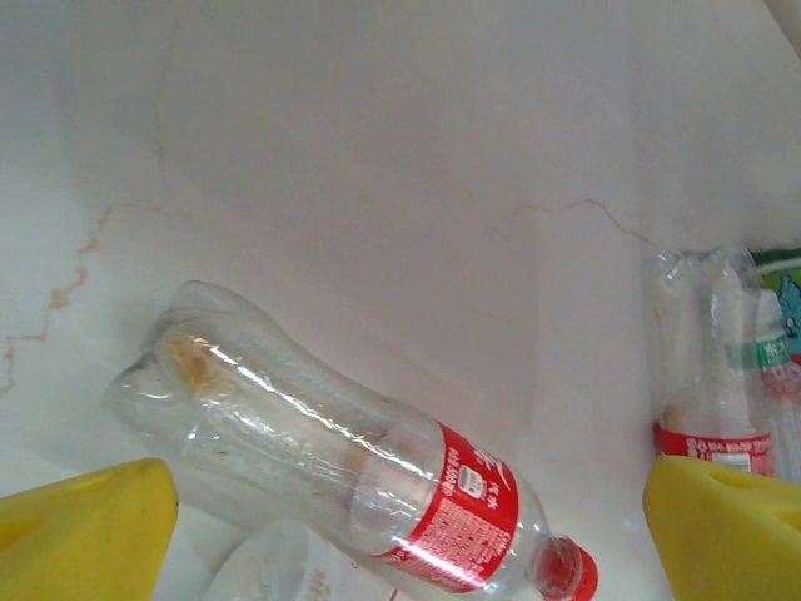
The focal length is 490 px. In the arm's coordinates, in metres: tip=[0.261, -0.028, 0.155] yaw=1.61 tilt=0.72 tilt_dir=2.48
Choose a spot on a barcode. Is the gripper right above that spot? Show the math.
Barcode: pixel (741, 457)
Going straight down, the gripper lands at: (281, 418)
Error right in the image ≈ 0.268 m
Error up in the image ≈ -0.046 m
Image right, in the arm's axes = (cos(yaw), sin(yaw)) = (cos(1.61), sin(1.61)) = (-0.039, 0.999)
Image up, in the arm's axes = (-sin(yaw), cos(yaw)) = (-0.999, -0.039)
Move = error right · image right + error up · image up = 0.268 · (-0.039, 0.999) + (-0.046) · (-0.999, -0.039) = (0.036, 0.270) m
Goal = tip + move = (0.261, -0.028) + (0.036, 0.270) = (0.297, 0.242) m
Length of the move = √(0.036² + 0.270²) = 0.272 m
Lined up (within 0.02 m)? 0.272 ≥ 0.02, so no
